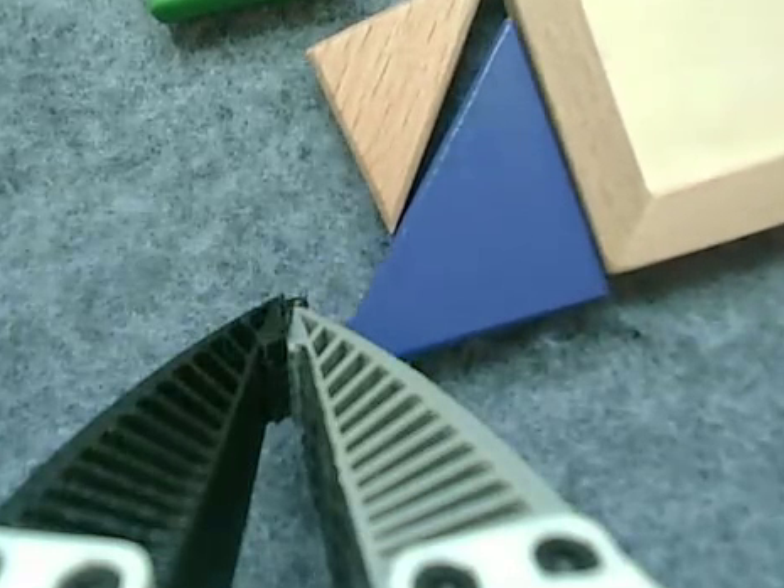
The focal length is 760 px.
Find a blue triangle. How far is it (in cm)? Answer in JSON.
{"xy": [493, 250], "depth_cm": 12.0}
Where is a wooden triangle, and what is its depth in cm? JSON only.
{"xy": [385, 69], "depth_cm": 12.5}
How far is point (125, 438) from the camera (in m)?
0.095
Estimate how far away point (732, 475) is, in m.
0.122
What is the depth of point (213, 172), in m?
0.136
